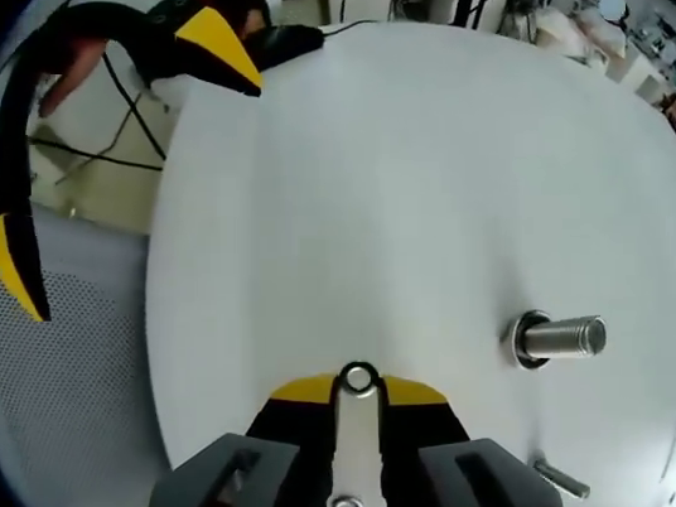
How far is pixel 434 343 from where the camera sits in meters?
0.14

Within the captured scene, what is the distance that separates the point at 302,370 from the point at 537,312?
0.455 feet

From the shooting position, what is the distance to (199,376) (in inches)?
5.52

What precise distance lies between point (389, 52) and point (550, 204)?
21.6 centimetres

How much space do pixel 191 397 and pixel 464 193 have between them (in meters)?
0.23

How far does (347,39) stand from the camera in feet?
0.76

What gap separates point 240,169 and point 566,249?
0.25 metres

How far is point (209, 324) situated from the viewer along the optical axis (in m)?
0.15

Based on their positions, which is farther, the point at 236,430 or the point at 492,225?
the point at 492,225

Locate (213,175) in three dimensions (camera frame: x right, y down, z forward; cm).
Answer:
(-9.5, -6.0, 18.4)

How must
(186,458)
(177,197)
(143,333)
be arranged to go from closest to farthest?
(186,458) < (143,333) < (177,197)

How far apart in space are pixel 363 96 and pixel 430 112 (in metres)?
0.06

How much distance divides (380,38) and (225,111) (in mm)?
191

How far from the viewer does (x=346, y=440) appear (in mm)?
123

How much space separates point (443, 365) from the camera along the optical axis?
0.432 feet

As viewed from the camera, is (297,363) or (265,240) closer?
(297,363)

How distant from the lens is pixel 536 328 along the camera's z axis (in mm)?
108

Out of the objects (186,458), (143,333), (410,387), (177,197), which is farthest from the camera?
(177,197)

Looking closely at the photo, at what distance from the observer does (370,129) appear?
18.4 centimetres

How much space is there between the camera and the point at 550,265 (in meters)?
0.14

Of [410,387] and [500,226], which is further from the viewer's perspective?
[500,226]

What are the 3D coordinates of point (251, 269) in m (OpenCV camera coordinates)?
(-0.053, 0.009, 0.158)

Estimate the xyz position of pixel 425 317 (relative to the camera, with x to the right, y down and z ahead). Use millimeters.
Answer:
(49, 35, 141)
